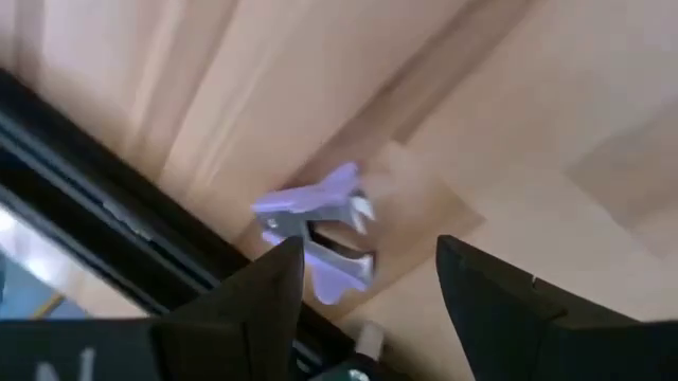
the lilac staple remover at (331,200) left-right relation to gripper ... left
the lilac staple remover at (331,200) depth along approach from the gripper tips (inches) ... 1
